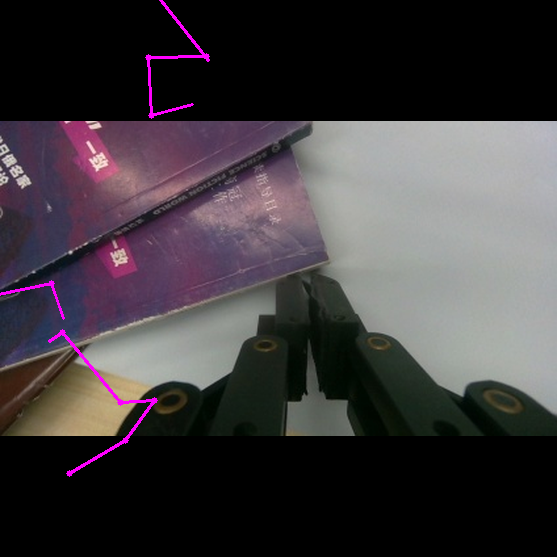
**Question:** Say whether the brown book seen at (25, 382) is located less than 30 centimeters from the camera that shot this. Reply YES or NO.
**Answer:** YES

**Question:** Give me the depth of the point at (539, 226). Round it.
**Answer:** ~13 centimeters

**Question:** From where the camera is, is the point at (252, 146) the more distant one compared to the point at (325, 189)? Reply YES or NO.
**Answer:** NO

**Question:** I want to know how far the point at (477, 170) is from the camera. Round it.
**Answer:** ~13 centimeters

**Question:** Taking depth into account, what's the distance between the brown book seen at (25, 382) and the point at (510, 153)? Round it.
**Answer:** ~25 centimeters

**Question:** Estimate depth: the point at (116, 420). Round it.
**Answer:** ~14 centimeters

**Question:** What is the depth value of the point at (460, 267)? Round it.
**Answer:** ~13 centimeters

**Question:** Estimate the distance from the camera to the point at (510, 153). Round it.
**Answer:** ~13 centimeters

